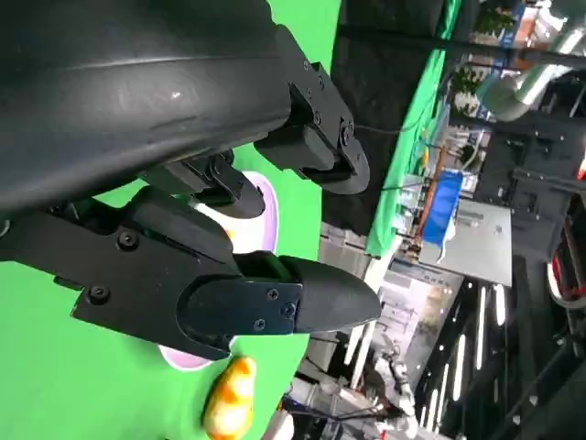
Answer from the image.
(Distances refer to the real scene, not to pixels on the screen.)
the spot at x=521, y=145 to the spot at x=557, y=202 dist - 1.4 feet.
the spot at x=540, y=300 to the spot at x=530, y=408 dist - 3.9 feet.
the spot at x=398, y=26 to the spot at x=502, y=270 dist - 3.5 feet.
lens-to-spot at x=502, y=270 distance - 4.7 feet.
the spot at x=530, y=408 distance to camera - 11.0 feet.
